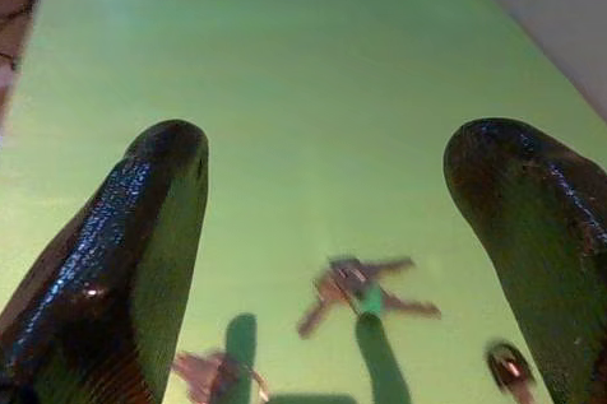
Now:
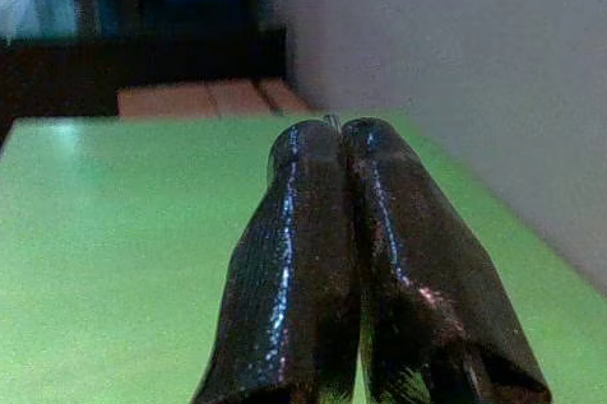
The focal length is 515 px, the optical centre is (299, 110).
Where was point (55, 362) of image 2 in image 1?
[122, 128]
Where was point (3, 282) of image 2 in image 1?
[70, 61]
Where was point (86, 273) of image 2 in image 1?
[143, 61]
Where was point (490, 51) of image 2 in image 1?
out of view
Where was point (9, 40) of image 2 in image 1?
out of view
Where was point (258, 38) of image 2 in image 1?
out of view
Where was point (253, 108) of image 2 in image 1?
out of view
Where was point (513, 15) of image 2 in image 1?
out of view
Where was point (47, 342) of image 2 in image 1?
[114, 112]
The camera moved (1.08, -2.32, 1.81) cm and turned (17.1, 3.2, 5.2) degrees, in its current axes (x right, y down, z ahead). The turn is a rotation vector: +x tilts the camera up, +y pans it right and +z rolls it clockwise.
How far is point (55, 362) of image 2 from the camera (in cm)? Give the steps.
In image 1: (122, 128)
Lens distortion: small
With the camera's turn undone = (122, 128) rotated by (-17.1, -3.2, -5.2) degrees = (87, 310)
Shift in y = 310 - 362 = -52 px
Pixels from centre = 310 - 110 = 200 px
Depth = (focal length * move down - pixels from centre * move ahead) / shift = (515 * (-2.32) - 200 * 1.81) / (-52) = (-1194.8 - 362) / (-52) = -1556.8 / (-52) = 29.9 cm
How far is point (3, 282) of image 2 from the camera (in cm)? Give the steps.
In image 1: (70, 61)
Lens distortion: small
With the camera's turn undone = (70, 61) rotated by (-17.1, -3.2, -5.2) degrees = (32, 241)
Shift in y = 241 - 282 = -41 px
Pixels from centre = 241 - 110 = 131 px
Depth = (focal length * move down - pixels from centre * move ahead) / shift = (515 * (-2.32) - 131 * 1.81) / (-41) = (-1194.8 - 237.11) / (-41) = -1431.91 / (-41) = 34.9 cm
